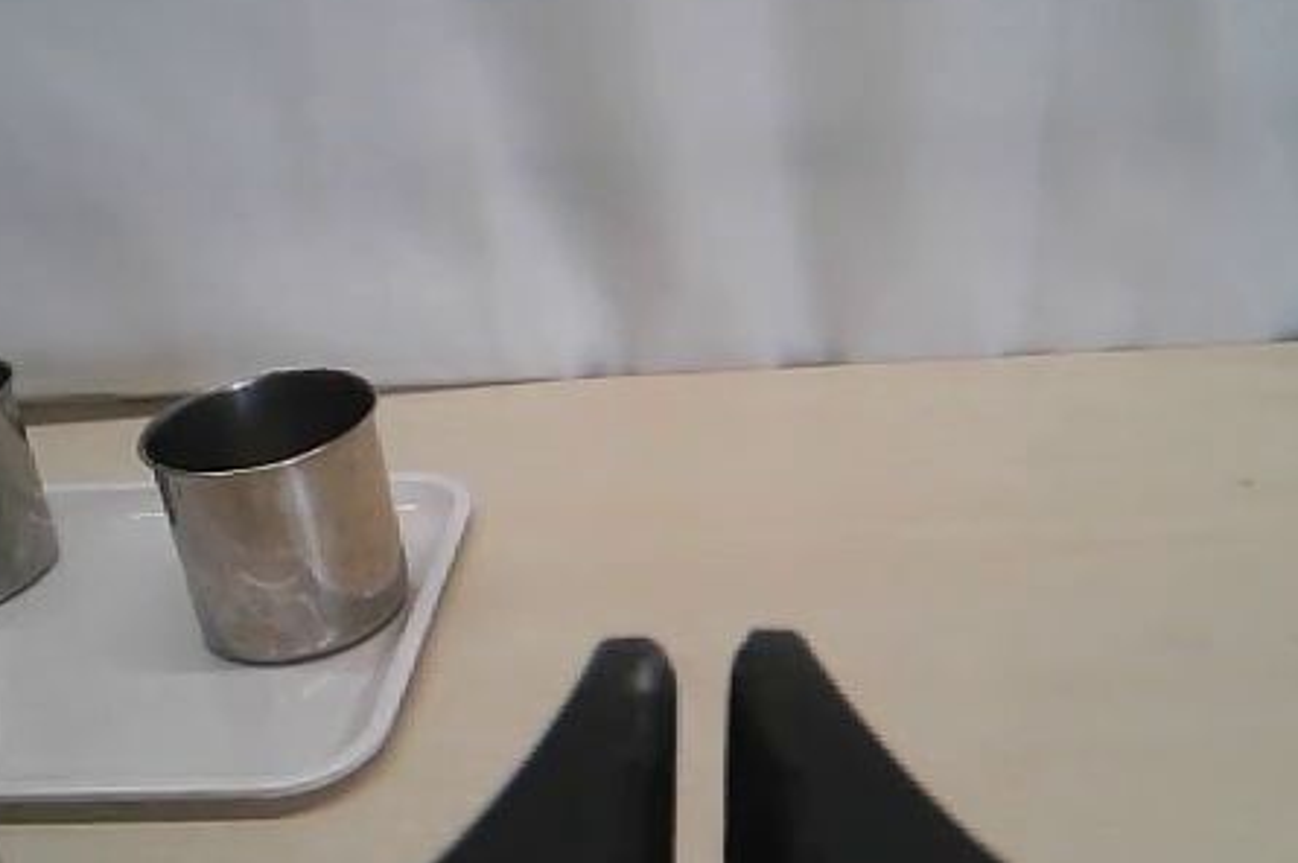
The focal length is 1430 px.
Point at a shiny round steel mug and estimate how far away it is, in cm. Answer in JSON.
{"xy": [266, 467], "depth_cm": 48.4}
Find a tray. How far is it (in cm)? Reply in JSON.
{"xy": [91, 701], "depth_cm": 50.2}
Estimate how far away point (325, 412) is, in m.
0.548
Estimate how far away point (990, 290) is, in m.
0.710
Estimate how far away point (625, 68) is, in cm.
65.6
